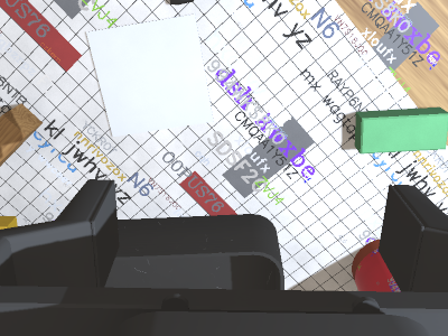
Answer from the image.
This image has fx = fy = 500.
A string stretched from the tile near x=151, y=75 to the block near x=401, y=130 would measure 0.204m.
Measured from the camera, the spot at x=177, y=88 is 0.407m away.
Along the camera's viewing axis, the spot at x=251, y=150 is 0.428m out.
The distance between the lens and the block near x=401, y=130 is 0.396m.
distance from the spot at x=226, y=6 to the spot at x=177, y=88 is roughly 0.074m
